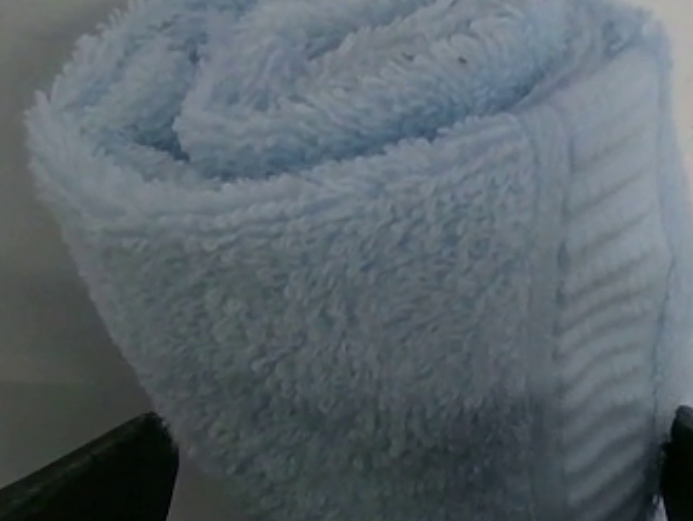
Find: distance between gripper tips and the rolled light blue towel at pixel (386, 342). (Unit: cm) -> about 5.1 centimetres
